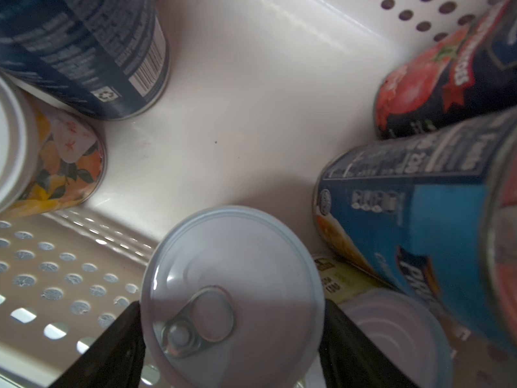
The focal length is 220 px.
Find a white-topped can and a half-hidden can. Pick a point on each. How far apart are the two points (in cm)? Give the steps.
White-topped can: at (232, 298), depth ≈ 8.6 cm
Half-hidden can: at (88, 50), depth ≈ 8.7 cm
Difference across the image ≈ 10.9 cm
Depth difference = 8.7 - 8.6 = 0.1 cm
Straight-line distance = sqrt(difference across the image^2 + depth difference^2) = sqrt(10.9^2 + 0.1^2) = 10.9 cm
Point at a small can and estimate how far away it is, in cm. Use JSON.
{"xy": [478, 74], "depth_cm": 9.9}
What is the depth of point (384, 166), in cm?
10.3
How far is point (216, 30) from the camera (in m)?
0.16
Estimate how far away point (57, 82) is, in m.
0.10
